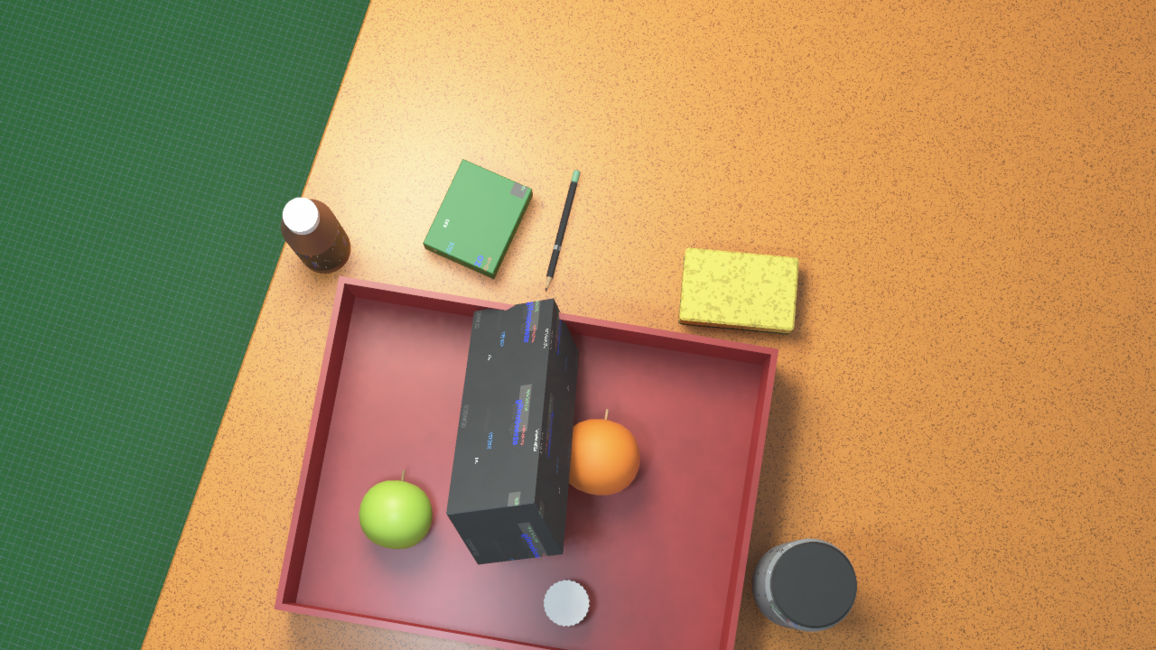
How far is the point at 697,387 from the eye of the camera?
5.024 ft

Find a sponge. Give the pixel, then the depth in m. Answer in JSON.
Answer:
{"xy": [739, 291], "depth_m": 1.520}

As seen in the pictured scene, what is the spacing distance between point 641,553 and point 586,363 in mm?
184

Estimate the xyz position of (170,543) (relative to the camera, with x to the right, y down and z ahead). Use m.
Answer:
(-0.569, 0.305, 2.289)

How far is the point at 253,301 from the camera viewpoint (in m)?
2.343

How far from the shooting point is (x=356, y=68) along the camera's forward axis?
1.584 meters

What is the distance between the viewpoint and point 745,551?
1.436 metres

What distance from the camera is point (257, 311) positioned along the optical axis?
2.341 metres

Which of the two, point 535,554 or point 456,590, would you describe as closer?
point 535,554

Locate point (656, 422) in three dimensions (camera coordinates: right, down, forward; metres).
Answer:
(0.073, 0.091, 1.526)

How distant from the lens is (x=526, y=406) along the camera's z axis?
54.53 inches

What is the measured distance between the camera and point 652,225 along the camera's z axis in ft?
5.115

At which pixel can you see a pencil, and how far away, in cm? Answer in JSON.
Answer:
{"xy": [562, 227], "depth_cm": 155.2}

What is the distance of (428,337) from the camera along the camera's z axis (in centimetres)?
153.9

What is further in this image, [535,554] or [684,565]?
[684,565]

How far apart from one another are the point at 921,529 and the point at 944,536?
0.85 inches

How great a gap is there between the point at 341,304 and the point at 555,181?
24.2cm

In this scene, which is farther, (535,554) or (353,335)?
(353,335)

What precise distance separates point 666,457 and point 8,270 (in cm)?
124.0
